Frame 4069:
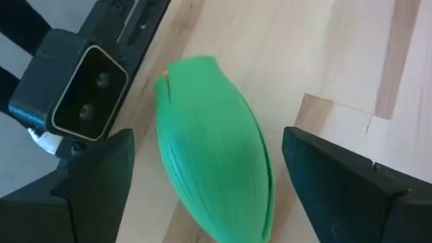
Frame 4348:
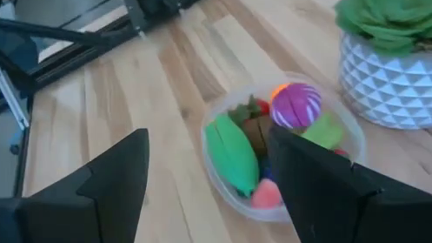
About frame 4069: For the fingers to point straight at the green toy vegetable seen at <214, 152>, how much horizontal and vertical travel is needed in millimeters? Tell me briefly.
Correction is 2 mm right and 8 mm down.
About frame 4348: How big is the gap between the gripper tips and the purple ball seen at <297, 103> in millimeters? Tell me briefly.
Approximately 224 mm.
